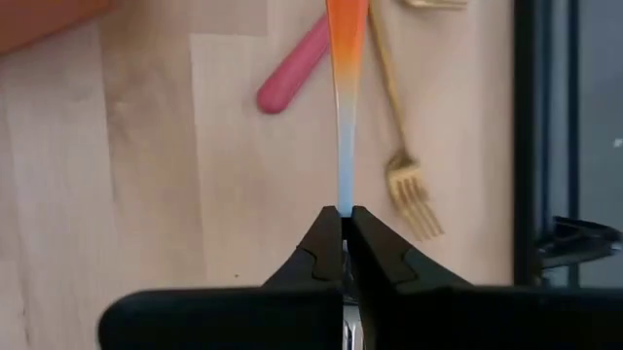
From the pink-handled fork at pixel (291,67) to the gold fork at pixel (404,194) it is 12.0 centimetres.
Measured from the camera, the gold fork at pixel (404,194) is 23.3 centimetres away.
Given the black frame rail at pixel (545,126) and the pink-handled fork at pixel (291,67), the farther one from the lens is the black frame rail.
